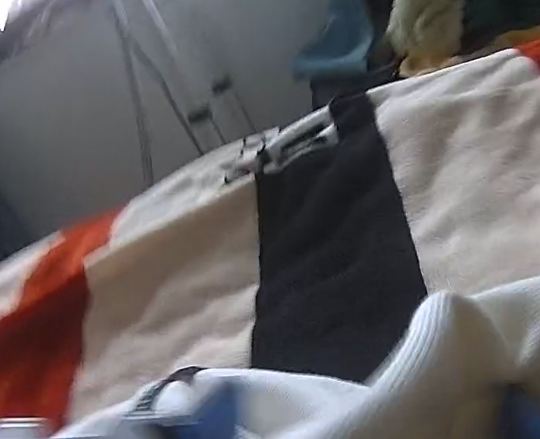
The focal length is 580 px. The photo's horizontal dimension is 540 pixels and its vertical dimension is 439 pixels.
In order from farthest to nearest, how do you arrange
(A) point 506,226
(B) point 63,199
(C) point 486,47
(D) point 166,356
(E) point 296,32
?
(B) point 63,199 → (E) point 296,32 → (C) point 486,47 → (D) point 166,356 → (A) point 506,226

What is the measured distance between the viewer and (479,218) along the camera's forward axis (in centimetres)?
28.1

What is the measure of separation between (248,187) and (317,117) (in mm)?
80

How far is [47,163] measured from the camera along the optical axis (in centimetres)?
158.6

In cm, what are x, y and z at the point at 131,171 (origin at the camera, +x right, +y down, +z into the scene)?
(-38.5, -13.3, 158.0)

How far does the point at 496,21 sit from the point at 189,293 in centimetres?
82.8

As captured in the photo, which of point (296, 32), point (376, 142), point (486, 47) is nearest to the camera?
point (376, 142)

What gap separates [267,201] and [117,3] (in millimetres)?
1045

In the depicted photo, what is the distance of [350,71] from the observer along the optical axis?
1.148m

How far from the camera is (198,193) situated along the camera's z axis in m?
0.408

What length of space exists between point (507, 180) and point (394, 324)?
0.106 meters

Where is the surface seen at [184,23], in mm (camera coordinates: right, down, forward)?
(-224, -485, 1388)

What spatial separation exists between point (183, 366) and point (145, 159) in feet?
4.164

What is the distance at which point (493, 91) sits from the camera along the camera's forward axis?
0.354 m

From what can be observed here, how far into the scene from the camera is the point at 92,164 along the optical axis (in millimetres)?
1578

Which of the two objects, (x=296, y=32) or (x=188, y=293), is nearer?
(x=188, y=293)

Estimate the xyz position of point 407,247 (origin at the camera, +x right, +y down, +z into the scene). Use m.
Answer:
(0.070, 0.014, 0.291)

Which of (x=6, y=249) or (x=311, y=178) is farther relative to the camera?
(x=6, y=249)

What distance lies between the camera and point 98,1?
143.4 centimetres

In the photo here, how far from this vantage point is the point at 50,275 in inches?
15.90

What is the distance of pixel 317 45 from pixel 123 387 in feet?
3.559

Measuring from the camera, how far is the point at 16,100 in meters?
1.518

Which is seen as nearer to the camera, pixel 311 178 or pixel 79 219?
pixel 311 178
